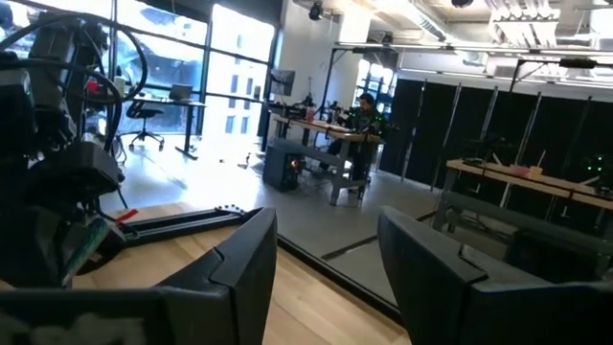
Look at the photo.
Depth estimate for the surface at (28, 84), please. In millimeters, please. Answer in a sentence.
From the viewpoint of this photo, the surface at (28, 84) is 281 millimeters away.
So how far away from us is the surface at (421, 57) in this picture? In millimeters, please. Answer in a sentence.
Measured from the camera, the surface at (421, 57) is 5284 millimeters away.
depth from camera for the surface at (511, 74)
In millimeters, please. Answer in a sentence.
Looking through the camera, the surface at (511, 74) is about 4381 millimeters away.
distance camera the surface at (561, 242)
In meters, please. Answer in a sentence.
Seen from the camera, the surface at (561, 242) lies at a depth of 2.244 meters.
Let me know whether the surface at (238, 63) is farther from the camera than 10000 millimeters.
No
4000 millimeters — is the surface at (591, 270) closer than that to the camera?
Yes
